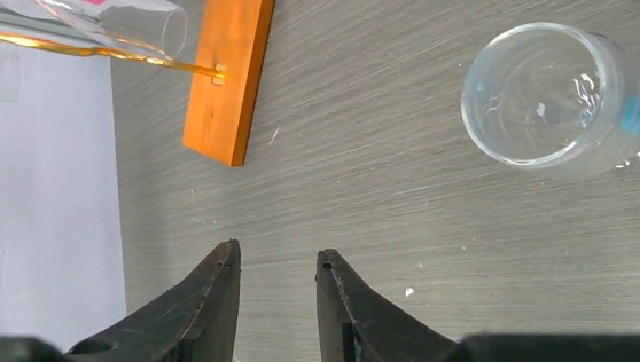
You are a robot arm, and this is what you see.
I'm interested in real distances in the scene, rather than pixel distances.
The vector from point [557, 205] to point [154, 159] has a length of 601 millimetres.
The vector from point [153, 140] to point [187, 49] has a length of 160 millimetres.
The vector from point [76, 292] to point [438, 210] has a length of 710 millimetres.
